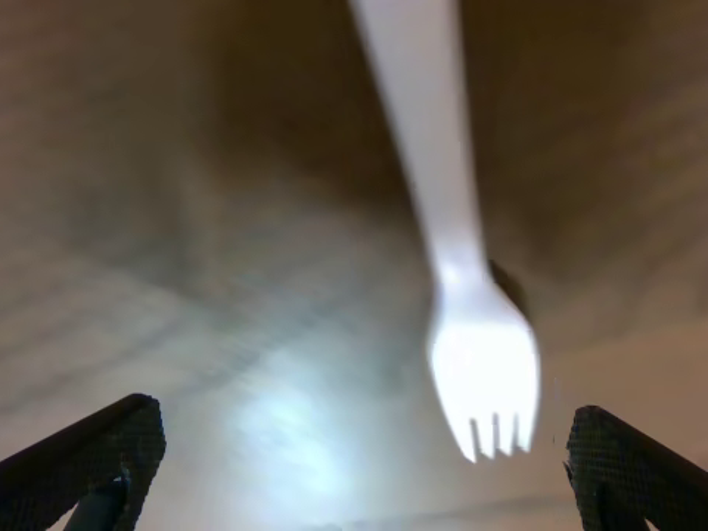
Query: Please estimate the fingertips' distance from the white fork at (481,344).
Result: 1.8 inches
